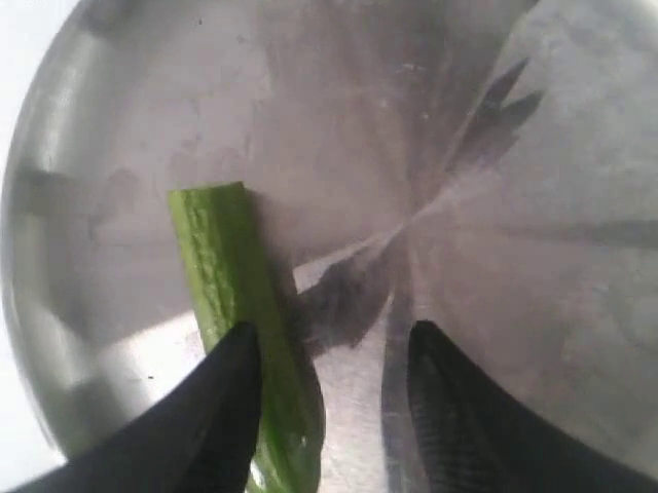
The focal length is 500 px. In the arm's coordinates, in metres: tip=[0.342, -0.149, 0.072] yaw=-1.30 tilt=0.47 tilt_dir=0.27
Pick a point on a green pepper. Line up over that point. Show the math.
Green pepper: at (230, 276)
Spot straight below the gripper: (333, 338)
Offset right in the image ≈ -0.030 m
Offset up in the image ≈ 0.019 m
Image right, in the arm's axes = (cos(yaw), sin(yaw)) = (cos(-1.30), sin(-1.30)) = (0.267, -0.964)
Image up, in the arm's axes = (-sin(yaw), cos(yaw)) = (0.964, 0.267)
Move = offset right × image right + offset up × image up = -0.030 × (0.267, -0.964) + 0.019 × (0.964, 0.267) = (0.010, 0.034) m
New position = tip + move = (0.342, -0.149) + (0.010, 0.034) = (0.352, -0.115) m
Length of the move = √(0.010² + 0.034²) = 0.035 m
Lined up to begin with (within 0.02 m)? 0.035 ≥ 0.02, so no
